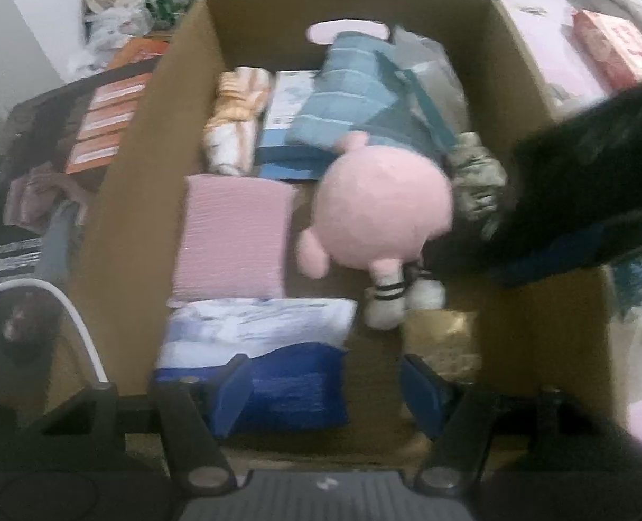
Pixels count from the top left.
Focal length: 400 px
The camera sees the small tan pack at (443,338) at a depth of 229 mm.
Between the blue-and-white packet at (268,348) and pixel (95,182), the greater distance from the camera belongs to pixel (95,182).
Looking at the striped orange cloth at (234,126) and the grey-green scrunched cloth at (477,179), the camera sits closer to the grey-green scrunched cloth.
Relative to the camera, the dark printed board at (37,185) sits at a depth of 442 mm.
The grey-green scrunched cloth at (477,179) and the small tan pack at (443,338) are 109 mm apart.
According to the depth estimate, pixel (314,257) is 265 mm from the camera.
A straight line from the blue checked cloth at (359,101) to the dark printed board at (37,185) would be 448 mm long.
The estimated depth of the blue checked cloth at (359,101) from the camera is 319 mm.
